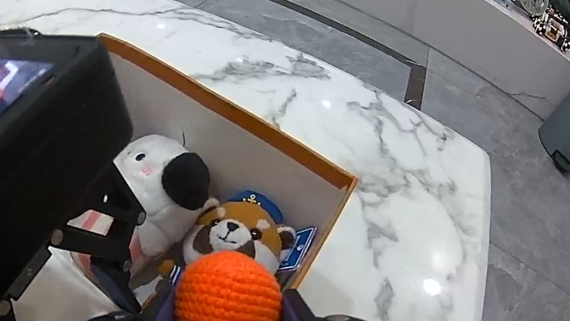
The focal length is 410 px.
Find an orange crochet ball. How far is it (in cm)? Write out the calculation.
Pixel: (228, 296)
Edge pixels: (176, 290), (280, 307)
Size in the image = √((280 - 176)² + (307 - 290)²) = 105 px
Physical size ≈ 3.2 cm
Distance from the camera = focal length · physical size / size in the image = 410 · 3.2 / 105 = 12.5 cm
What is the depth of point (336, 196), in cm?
25.9
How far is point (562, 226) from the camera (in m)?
1.006
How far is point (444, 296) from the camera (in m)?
0.334
